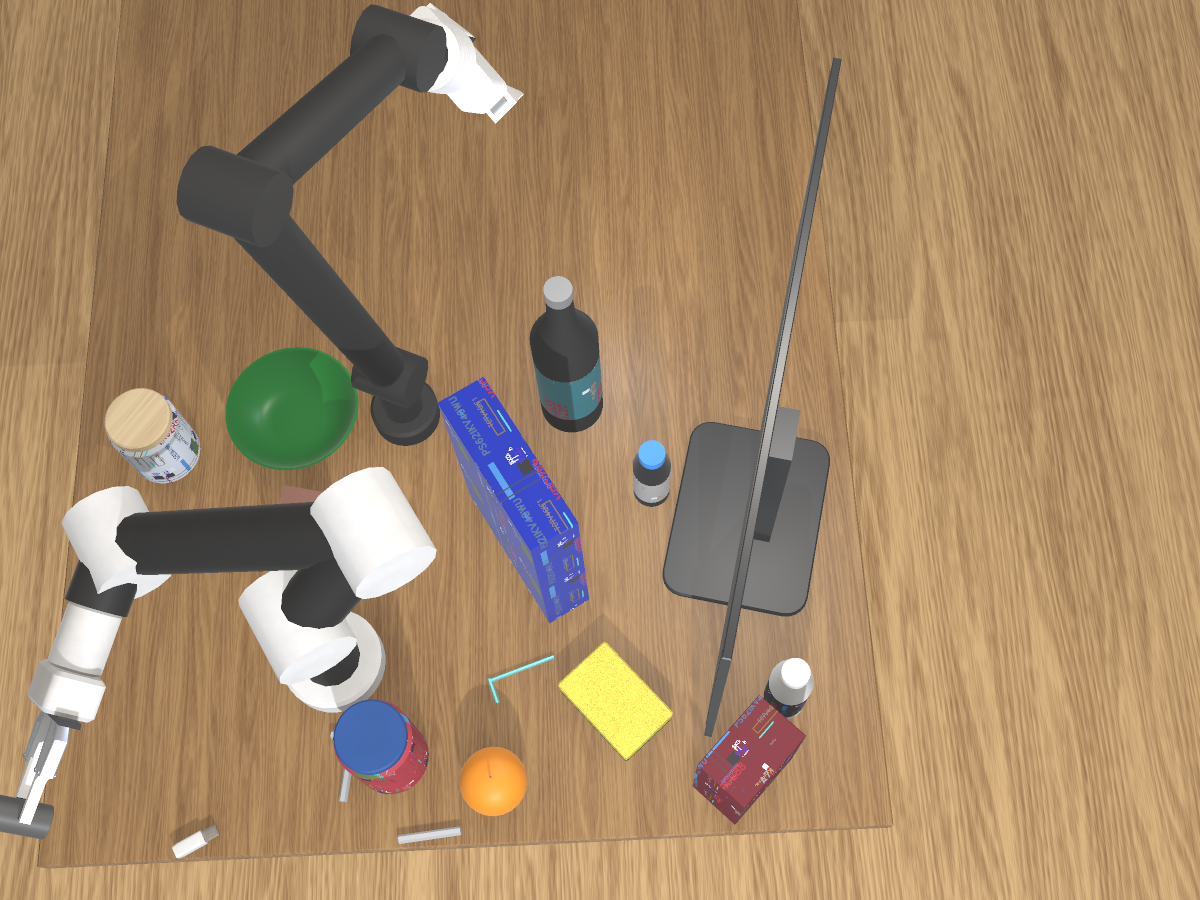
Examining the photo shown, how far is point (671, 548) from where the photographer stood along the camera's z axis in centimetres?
163.3

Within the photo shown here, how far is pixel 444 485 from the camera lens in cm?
168.1

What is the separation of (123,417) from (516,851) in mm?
1148

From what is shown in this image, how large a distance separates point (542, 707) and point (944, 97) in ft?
6.09

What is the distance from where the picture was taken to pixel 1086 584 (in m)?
2.53

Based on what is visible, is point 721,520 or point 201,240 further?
point 201,240

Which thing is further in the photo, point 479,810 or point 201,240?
point 201,240

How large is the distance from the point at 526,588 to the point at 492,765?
22.5cm

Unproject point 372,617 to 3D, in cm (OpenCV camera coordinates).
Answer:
(-26.5, 19.5, 162.5)

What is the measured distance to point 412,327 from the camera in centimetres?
175.9

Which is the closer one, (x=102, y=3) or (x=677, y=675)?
(x=677, y=675)

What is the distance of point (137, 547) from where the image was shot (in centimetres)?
143.8

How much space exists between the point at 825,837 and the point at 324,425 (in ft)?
3.96

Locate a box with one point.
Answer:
[517, 499]

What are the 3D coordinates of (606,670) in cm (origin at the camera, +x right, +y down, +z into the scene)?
(0.7, 24.7, 156.7)

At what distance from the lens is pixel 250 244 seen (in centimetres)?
113.5

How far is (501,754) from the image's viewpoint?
4.942 ft

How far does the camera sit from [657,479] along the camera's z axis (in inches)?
62.24
